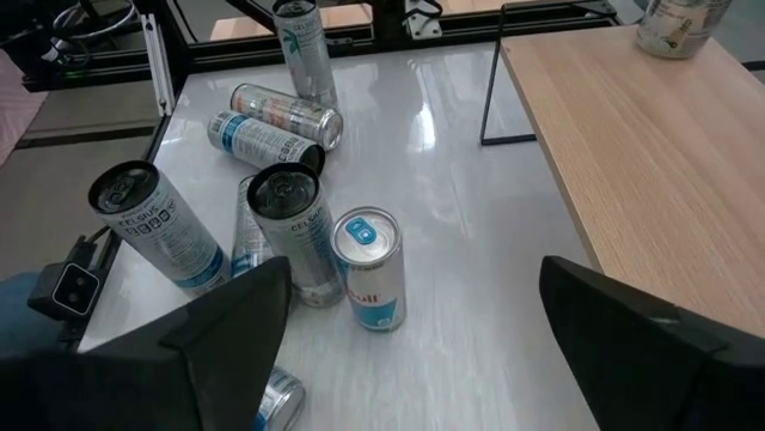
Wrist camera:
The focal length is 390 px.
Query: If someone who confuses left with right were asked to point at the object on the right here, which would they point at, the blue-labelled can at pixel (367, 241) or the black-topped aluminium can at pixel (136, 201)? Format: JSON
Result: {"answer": "the black-topped aluminium can"}
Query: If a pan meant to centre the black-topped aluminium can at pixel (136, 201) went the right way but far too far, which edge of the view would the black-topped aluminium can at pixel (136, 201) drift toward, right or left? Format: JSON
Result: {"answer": "right"}
